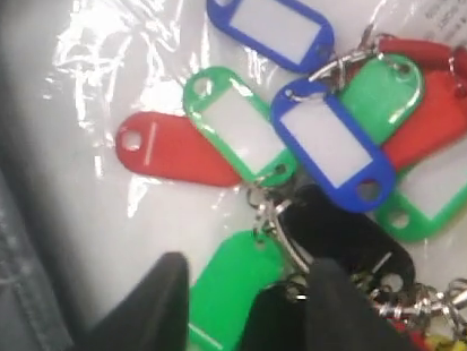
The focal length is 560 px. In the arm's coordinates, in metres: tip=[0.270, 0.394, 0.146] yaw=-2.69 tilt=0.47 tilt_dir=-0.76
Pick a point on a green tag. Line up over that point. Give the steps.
Green tag: pixel (227, 299)
Spot straight below the gripper: (272, 268)
Offset right in the image ≈ -0.013 m
Offset up in the image ≈ -0.009 m
Image right, in the arm's axes = (cos(yaw), sin(yaw)) = (cos(-2.69), sin(-2.69)) = (-0.900, -0.436)
Image up, in the arm's axes = (-sin(yaw), cos(yaw)) = (0.436, -0.900)
Move = offset right * image right + offset up * image up = -0.013 * (-0.900, -0.436) + (-0.009) * (0.436, -0.900) = (0.008, 0.014) m
New position = tip + move = (0.270, 0.394) + (0.008, 0.014) = (0.278, 0.408) m
Length of the move = sqrt(0.008^2 + 0.014^2) = 0.016 m
Lined up before moving (within 0.02 m)? 0.016 < 0.02, so yes
